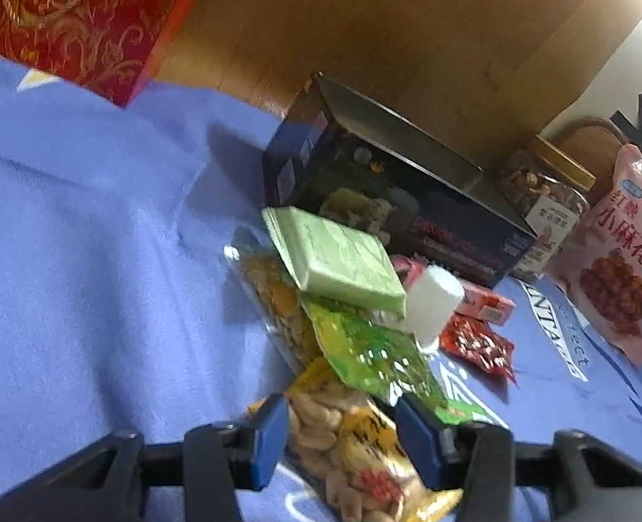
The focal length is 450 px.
In this photo, does the spot at pixel (371, 28) lie less than 20 cm from the point the shot was taken from? Return a boolean.
false
In this photo, does the shiny green packet at pixel (374, 356) lie less than 10 cm from the point the shot was taken from? Return a boolean.
false
In this photo, does the pink bag at pixel (638, 260) lie less than 25 cm from the point the shot was taken from? Return a boolean.
false
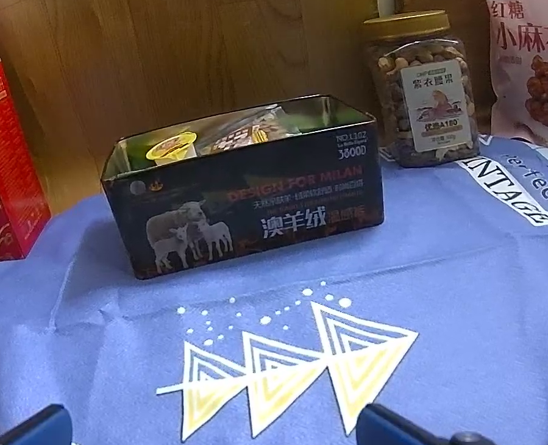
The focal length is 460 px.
In this photo, does the yellow-lidded cup at pixel (170, 147) lie less than 87 cm from the point the shot was taken from? Return a boolean.
true
In this photo, does the spot at pixel (405, 7) lie less than 72 cm from the point the shot was taken from? Return a boolean.
true
In this photo, does the black tin box at pixel (245, 201) lie less than 20 cm from the point the shot was taken from? Return a boolean.
false
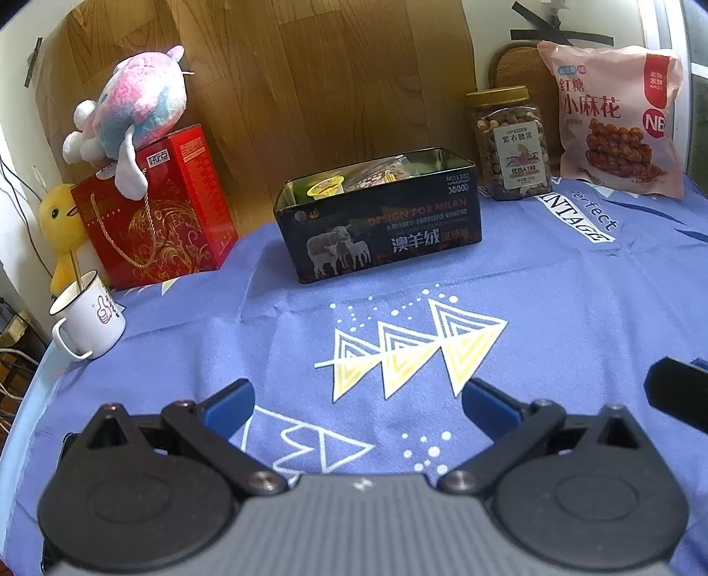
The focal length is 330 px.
In this photo, does the white enamel mug at pixel (88, 319) lie less than 20 cm from the point the shot was taken from? Return a boolean.
false
In this photo, does the pink snack bag at pixel (617, 114) lie less than 10 cm from the point the shot was taken from? Return a boolean.
false
In this photo, does the spot at pixel (397, 419) lie less than 30 cm from the point the shot was taken from? Return a boolean.
true
